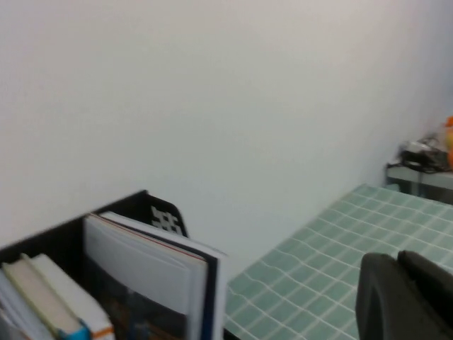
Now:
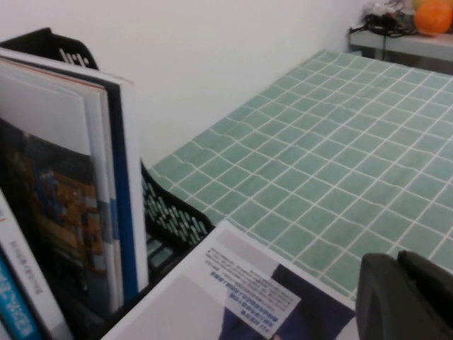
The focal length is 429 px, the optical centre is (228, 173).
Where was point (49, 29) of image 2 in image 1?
[145, 191]
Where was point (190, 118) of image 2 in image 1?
[245, 251]
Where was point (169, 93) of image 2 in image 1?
[229, 231]
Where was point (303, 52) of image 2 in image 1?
[344, 187]
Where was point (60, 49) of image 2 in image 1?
[152, 206]
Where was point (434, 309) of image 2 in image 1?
on the gripper
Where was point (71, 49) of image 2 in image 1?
[162, 209]
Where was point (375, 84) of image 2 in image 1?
[414, 220]
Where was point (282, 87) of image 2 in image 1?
[326, 219]
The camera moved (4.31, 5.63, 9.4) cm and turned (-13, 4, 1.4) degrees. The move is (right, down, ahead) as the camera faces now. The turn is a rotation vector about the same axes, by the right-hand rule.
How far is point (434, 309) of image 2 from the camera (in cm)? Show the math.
Match in image 1: it moves with the camera, so can't triangulate
Estimated depth ≈ 8.8 cm
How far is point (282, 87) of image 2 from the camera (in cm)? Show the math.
Match in image 1: (326, 219)
Lens distortion: small
Corrected for the turn = (326, 219) rotated by (13, -4, -1.4) degrees = (295, 119)
Shift in y = 119 - 87 = 32 px
Pixels from centre = 119 - 173 = -54 px
Depth = (focal length * move down - pixels from centre * move ahead) / shift = (429 * 5.63 - (-54) * 9.4) / 32 = (2415.27 - (-507.6)) / 32 = 2922.87 / 32 = 91.3 cm
